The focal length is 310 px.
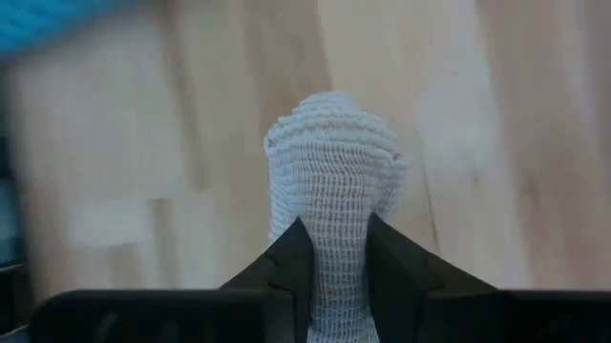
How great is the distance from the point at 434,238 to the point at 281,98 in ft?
0.403

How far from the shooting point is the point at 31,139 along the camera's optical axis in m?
0.223

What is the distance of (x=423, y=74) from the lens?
17.8cm

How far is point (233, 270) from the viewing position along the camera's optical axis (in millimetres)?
197

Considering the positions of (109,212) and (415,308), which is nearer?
(415,308)

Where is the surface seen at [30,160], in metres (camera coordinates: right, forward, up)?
(-0.202, 0.224, 0.010)

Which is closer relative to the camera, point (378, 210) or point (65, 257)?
point (378, 210)

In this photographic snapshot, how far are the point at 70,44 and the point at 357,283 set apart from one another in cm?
25.4

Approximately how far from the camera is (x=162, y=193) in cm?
20.6

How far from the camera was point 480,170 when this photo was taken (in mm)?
172

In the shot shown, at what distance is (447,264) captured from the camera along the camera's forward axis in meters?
0.069

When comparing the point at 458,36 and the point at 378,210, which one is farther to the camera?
the point at 458,36

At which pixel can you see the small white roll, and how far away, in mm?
[332, 181], 95 mm

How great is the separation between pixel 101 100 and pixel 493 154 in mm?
252

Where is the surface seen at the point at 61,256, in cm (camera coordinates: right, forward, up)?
(-17.5, 21.9, -5.9)

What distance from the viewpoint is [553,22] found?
0.166 m

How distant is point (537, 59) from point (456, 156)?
0.220 feet

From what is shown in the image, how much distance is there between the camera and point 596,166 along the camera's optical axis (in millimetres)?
162
